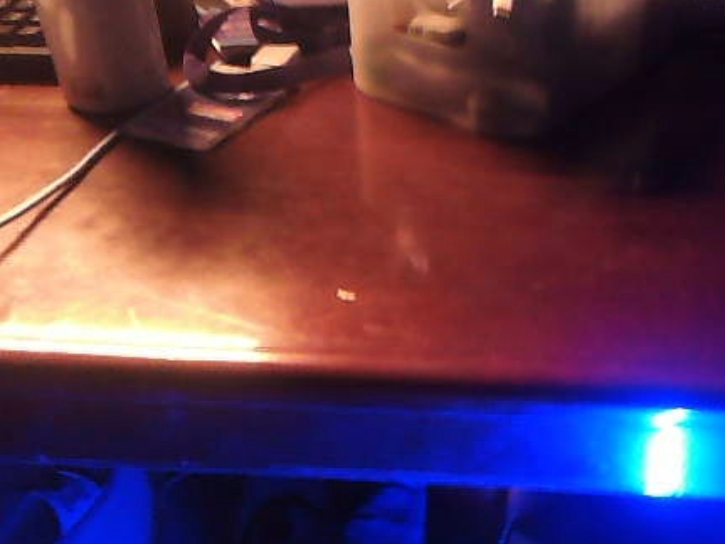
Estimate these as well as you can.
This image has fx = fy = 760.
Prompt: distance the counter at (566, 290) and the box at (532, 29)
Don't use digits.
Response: one hundred sixty-one millimetres

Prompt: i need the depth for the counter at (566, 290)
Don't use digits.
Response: three hundred twenty-six millimetres

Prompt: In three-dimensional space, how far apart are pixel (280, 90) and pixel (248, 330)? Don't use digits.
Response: two hundred thirty-eight millimetres

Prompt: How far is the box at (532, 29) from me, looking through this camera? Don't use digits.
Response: four hundred ten millimetres

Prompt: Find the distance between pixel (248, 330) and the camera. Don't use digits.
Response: three hundred seventeen millimetres

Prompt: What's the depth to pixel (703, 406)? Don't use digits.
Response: two hundred seventy-one millimetres

